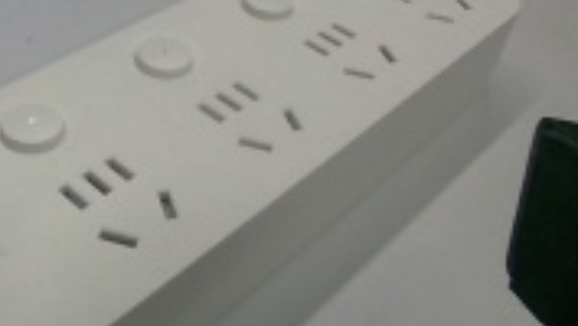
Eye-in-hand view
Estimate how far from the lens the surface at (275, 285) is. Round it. 17 centimetres
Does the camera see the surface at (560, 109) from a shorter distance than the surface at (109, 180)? No
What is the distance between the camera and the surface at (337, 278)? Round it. 18 centimetres
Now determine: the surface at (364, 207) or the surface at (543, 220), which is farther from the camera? The surface at (364, 207)
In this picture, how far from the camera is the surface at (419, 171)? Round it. 22 centimetres
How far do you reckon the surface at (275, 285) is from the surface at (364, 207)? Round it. 4 centimetres
